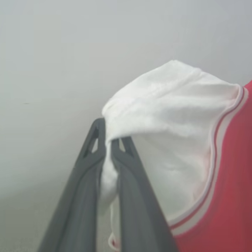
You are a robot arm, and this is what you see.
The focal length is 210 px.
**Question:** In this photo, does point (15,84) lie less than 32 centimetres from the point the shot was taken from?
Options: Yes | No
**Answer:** No

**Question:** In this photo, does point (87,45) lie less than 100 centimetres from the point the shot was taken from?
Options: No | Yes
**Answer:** Yes

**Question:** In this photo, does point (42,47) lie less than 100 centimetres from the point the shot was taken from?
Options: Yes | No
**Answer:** Yes

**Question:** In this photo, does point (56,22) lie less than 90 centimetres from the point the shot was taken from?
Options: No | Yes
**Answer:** Yes

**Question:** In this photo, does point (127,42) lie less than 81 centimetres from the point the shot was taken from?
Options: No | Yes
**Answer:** Yes

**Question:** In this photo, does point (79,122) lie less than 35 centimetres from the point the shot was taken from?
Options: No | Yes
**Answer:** No

